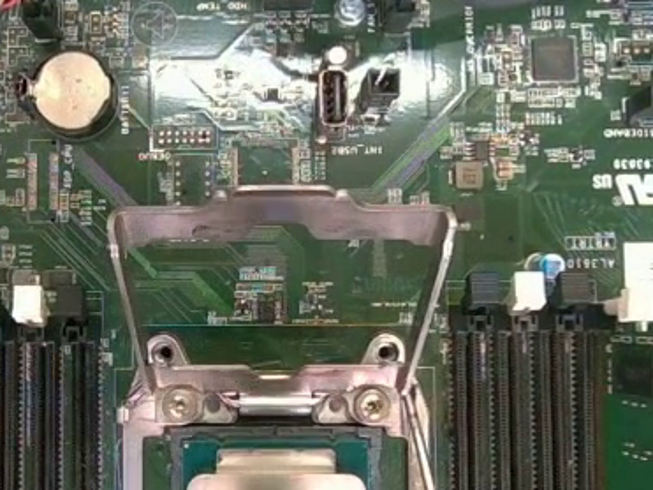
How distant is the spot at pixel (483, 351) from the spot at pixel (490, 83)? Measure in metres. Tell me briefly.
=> Best guess: 0.068 meters.
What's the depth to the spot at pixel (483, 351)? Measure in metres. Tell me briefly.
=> 0.177 meters or so.
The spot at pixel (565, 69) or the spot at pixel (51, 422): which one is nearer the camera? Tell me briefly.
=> The spot at pixel (51, 422) is closer.
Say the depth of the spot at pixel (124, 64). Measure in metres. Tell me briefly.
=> Close to 0.178 meters.
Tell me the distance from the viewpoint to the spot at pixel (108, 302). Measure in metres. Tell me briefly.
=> 0.171 meters, roughly.
